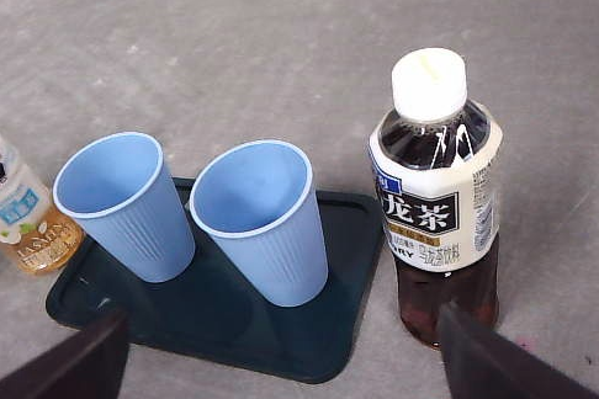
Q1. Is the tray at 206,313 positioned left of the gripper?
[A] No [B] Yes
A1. [B]

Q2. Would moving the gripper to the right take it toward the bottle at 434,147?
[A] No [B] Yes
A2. [B]

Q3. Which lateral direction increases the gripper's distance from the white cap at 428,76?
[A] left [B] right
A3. [A]

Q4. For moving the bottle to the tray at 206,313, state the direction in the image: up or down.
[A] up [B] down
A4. [B]

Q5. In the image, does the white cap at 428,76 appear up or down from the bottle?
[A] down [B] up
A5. [B]

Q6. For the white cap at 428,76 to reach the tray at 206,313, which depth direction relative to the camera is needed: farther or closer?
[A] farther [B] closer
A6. [A]

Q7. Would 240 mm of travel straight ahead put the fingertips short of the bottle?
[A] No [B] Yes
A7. [A]

